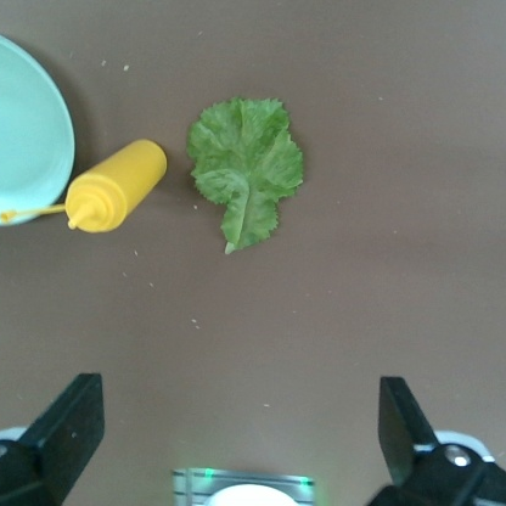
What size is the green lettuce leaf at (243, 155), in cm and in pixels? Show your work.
Actual size: about 14.4 cm
Endpoints: (224, 102), (271, 231)
Size in the image = sqrt((271 - 224)^2 + (231 - 102)^2) = 137 px
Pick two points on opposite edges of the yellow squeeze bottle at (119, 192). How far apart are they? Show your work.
Actual size: about 4.5 cm
Endpoints: (94, 166), (134, 207)
Size in the image = sqrt((134 - 94)^2 + (207 - 166)^2) = 57 px
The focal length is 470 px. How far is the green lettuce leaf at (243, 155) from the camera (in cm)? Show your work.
Depth = focal length * actual size / size in the image = 470 * 14.4 / 137 = 49.4 cm
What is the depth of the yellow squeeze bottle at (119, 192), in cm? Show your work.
Depth = focal length * actual size / size in the image = 470 * 4.5 / 57 = 37.1 cm
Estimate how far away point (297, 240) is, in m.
0.52
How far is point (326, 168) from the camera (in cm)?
49.4
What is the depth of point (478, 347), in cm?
56.4
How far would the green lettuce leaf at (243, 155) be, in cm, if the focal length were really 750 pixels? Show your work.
Depth = focal length * actual size / size in the image = 750 * 14.4 / 137 = 78.8 cm
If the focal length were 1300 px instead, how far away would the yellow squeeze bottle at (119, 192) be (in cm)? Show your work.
Depth = focal length * actual size / size in the image = 1300 * 4.5 / 57 = 102.6 cm
